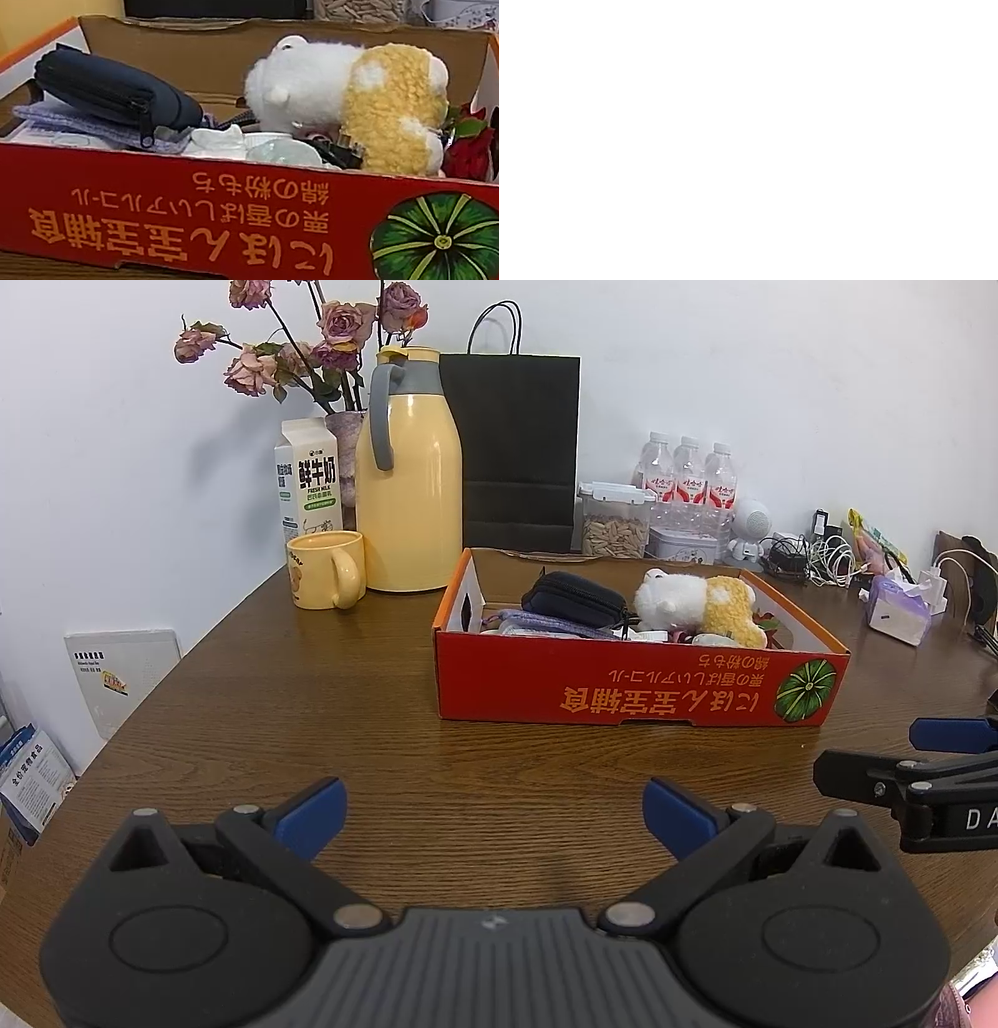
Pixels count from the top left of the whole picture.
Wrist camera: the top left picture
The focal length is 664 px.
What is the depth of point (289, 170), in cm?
27.2
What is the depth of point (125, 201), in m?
0.31
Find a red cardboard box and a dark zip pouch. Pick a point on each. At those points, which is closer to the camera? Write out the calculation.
Red cardboard box: pixel (212, 229), depth ≈ 30.2 cm
Dark zip pouch: pixel (115, 91), depth ≈ 34.2 cm
Depths: 30.2 < 34.2
Closer: red cardboard box
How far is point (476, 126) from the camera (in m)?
0.35
